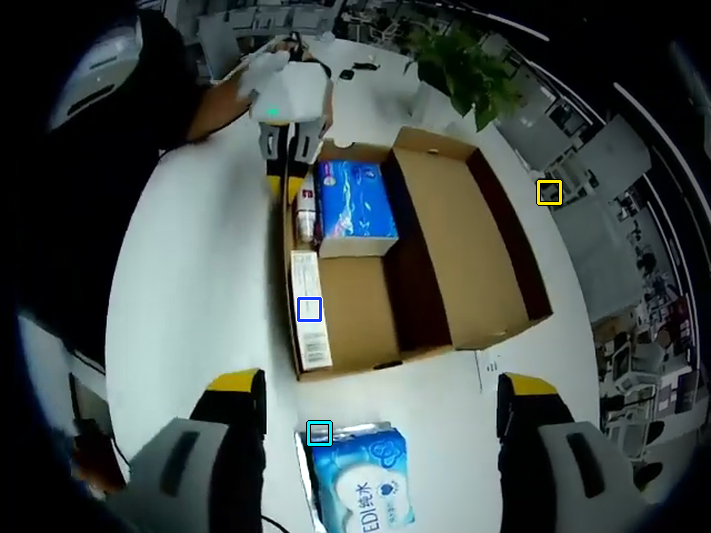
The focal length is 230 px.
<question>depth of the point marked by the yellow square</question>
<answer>228.3 cm</answer>
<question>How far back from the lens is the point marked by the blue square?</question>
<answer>21.4 cm</answer>
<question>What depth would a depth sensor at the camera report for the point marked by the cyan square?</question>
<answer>21.6 cm</answer>
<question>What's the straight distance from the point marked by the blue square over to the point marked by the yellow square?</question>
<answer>331.5 cm</answer>
